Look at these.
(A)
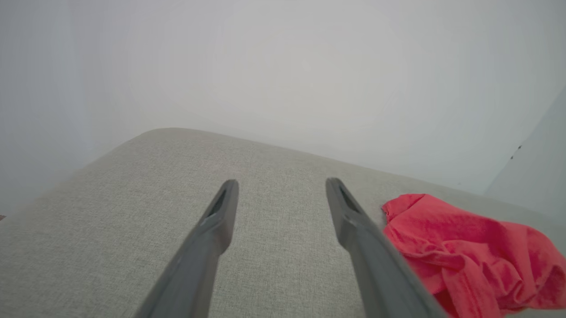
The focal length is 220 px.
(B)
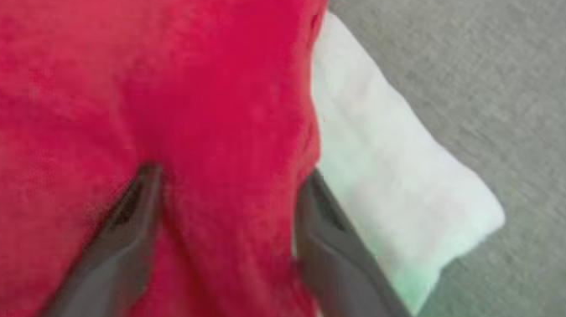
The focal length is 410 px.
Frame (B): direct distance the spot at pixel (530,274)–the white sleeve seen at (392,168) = 5 centimetres
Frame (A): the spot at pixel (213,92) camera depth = 59 centimetres
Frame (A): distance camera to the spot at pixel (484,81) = 57 centimetres
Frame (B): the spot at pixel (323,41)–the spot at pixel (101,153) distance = 7 centimetres
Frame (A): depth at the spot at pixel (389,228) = 28 centimetres
